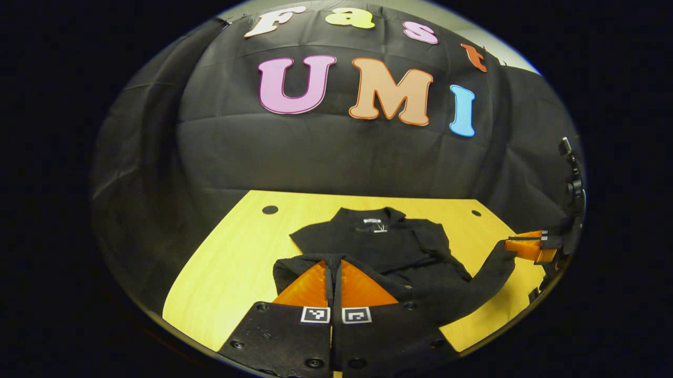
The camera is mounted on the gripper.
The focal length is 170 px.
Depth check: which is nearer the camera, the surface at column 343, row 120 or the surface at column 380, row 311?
the surface at column 380, row 311
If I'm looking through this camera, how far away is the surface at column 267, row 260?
281 mm
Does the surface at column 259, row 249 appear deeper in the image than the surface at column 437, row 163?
no
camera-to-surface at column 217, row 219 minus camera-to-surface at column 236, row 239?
326 mm
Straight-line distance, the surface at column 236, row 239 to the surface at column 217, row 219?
472 mm
